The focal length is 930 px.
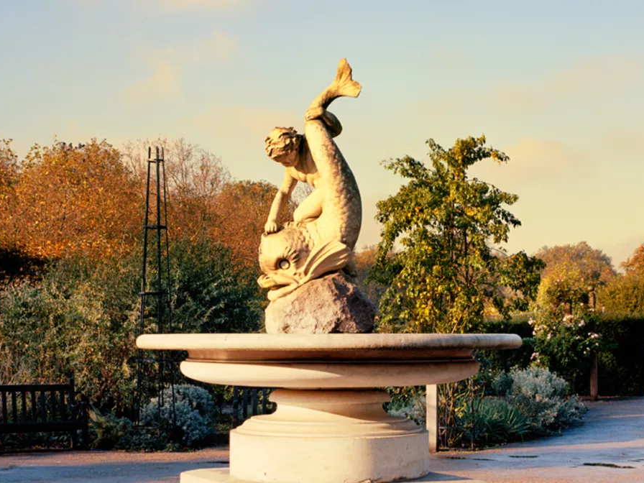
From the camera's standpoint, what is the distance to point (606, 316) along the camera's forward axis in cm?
1942

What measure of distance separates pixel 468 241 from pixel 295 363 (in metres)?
7.15

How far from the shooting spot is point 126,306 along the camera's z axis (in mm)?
12968

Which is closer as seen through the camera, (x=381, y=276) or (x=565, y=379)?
(x=381, y=276)

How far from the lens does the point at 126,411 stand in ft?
40.7

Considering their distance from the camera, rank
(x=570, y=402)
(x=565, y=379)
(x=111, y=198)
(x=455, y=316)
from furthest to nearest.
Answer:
(x=111, y=198)
(x=565, y=379)
(x=570, y=402)
(x=455, y=316)

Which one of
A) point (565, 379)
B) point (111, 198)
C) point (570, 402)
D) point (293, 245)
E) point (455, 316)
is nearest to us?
point (293, 245)

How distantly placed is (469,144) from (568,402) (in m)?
5.07

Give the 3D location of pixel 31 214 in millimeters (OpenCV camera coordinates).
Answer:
(-7307, -679, 23559)

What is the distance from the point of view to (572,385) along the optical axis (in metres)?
17.9

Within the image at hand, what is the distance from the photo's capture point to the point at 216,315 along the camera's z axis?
553 inches

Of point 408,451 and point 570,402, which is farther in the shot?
point 570,402

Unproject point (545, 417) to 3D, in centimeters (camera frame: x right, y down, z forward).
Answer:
(310, 244, 1281)

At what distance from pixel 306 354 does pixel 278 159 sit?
5.71 ft

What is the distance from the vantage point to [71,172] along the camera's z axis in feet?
81.8

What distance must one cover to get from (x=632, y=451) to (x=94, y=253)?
44.8 feet

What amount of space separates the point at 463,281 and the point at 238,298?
397 cm

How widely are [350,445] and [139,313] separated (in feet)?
27.0

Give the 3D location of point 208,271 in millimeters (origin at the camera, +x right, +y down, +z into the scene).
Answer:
(-1740, 456, 14241)

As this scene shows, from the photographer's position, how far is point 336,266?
18.8ft

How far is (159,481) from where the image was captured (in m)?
8.42

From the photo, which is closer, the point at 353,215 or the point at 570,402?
the point at 353,215

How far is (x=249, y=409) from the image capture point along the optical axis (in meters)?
13.3
